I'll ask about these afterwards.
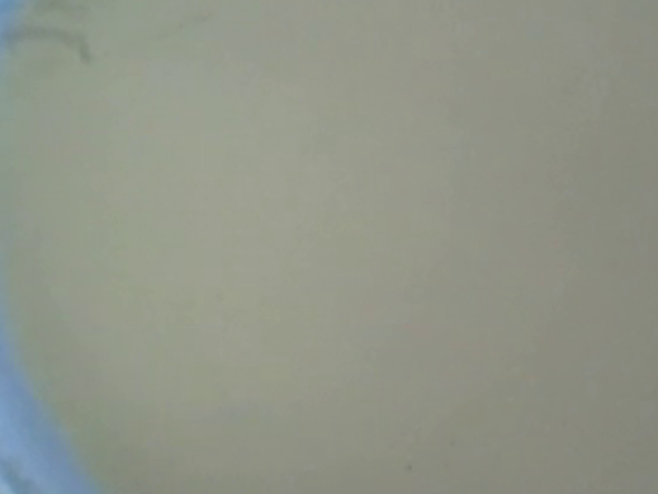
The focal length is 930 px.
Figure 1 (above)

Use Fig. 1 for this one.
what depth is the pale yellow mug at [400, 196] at approximately 61 millimeters
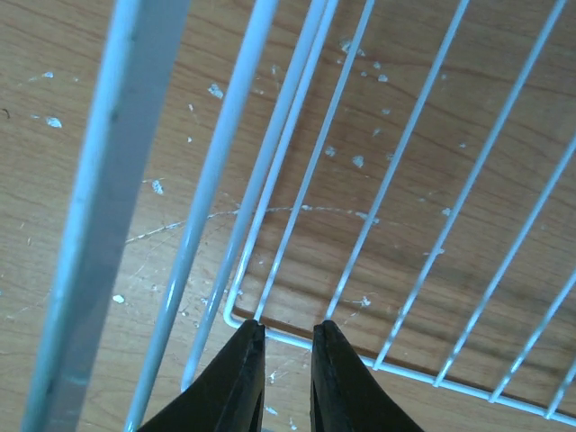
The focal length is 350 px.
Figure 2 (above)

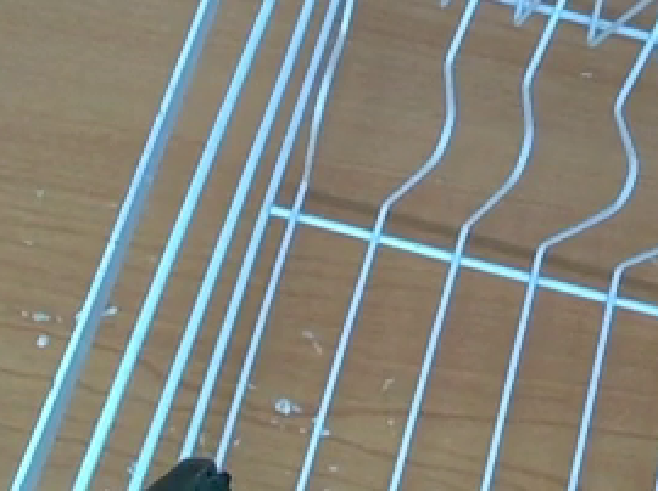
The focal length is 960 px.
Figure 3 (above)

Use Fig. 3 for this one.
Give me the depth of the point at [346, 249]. approximately 370 millimeters
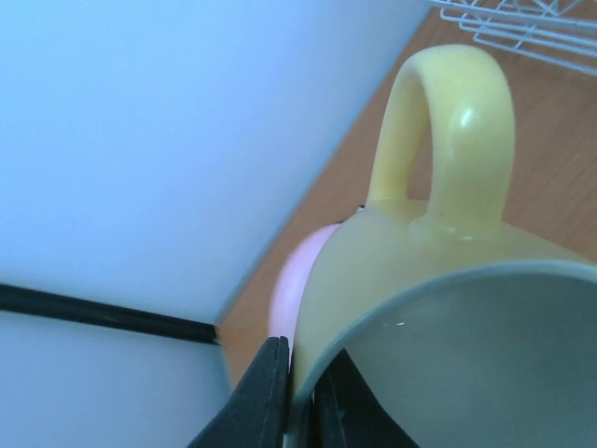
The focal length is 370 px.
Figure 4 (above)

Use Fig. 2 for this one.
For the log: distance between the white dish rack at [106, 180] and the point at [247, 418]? approximately 113 millimeters
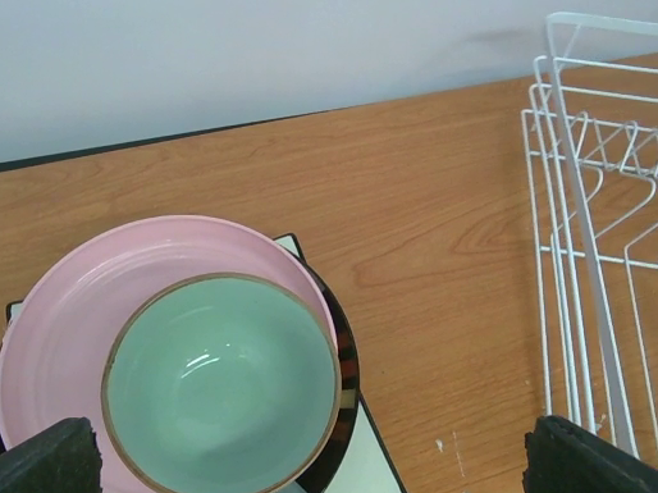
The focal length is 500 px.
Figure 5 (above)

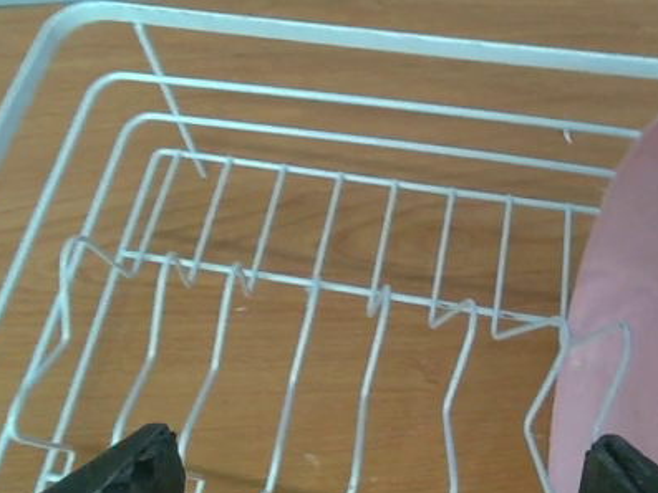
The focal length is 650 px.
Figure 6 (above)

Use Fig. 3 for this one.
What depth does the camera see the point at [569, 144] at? approximately 379 millimeters
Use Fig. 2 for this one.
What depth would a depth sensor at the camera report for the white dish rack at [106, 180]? approximately 147 millimeters
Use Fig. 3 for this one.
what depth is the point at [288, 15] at approximately 400 millimeters
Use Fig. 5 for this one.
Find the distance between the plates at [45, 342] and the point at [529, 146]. approximately 470 millimeters
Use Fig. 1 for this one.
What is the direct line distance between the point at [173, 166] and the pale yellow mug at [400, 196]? approximately 15 millimeters
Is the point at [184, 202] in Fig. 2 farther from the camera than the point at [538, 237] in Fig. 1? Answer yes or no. yes
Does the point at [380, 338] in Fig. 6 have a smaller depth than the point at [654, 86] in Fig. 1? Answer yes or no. no
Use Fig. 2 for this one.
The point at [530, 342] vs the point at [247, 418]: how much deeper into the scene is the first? approximately 86 millimeters
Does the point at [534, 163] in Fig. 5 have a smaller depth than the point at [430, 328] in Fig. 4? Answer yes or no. no
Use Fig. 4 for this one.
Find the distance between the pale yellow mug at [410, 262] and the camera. approximately 70 millimeters
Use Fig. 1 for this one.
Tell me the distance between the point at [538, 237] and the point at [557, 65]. approximately 11 millimeters
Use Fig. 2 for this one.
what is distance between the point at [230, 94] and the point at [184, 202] approximately 49 millimeters
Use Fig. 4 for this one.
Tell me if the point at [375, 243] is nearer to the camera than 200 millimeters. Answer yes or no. yes
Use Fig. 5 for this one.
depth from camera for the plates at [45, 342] approximately 298 millimeters
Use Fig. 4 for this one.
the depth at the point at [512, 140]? approximately 66 millimeters
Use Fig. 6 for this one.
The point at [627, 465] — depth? approximately 80 millimeters
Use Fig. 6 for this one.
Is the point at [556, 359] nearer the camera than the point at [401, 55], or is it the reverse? the point at [556, 359]
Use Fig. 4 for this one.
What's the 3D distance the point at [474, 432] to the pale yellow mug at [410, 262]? approximately 86 millimeters
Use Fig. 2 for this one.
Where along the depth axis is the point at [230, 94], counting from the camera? approximately 141 millimeters
